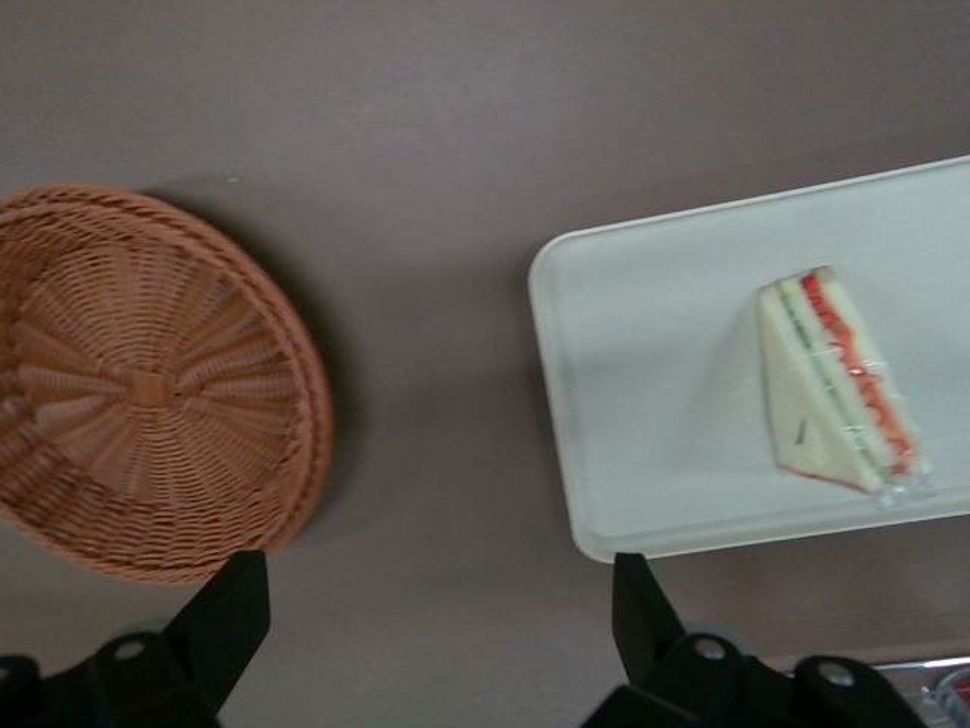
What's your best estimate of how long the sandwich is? 5.8 inches
